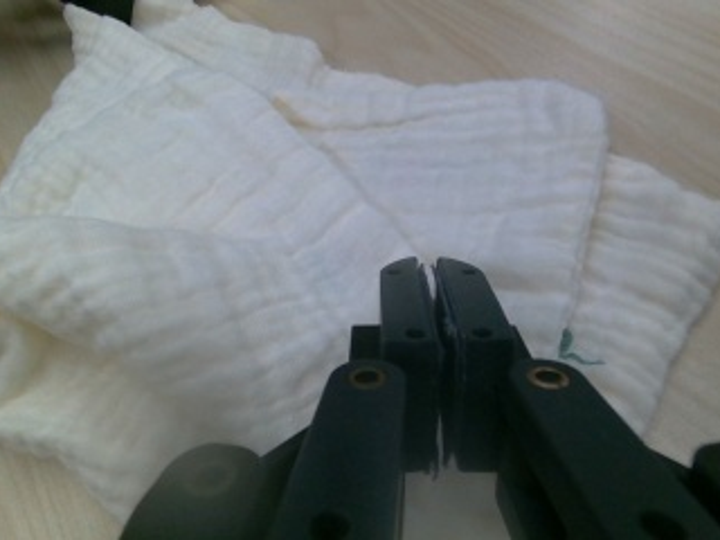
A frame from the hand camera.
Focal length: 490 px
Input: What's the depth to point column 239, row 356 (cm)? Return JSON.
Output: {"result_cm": 10.2}
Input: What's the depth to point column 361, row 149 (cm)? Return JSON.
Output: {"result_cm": 14.9}
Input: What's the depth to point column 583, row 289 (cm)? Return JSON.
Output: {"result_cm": 10.0}
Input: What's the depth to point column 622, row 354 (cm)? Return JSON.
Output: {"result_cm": 10.6}
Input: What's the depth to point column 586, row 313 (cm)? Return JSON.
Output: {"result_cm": 9.6}
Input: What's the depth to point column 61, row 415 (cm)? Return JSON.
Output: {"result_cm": 11.0}
